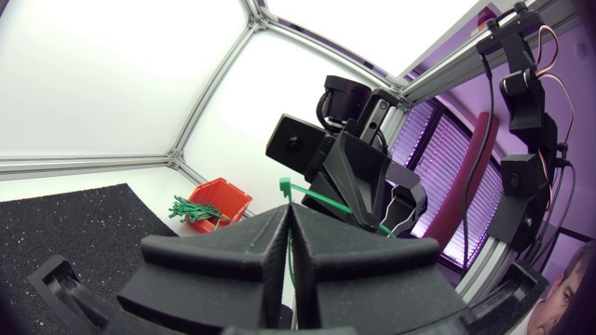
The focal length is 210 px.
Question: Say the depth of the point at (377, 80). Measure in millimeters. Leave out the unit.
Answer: 767

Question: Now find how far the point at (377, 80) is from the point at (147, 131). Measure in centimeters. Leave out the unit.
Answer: 91.0

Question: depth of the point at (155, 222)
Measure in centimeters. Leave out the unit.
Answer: 44.7

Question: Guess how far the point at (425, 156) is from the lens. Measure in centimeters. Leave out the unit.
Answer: 235.4

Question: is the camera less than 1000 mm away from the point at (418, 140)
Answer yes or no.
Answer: No

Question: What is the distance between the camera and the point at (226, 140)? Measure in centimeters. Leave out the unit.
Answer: 86.0

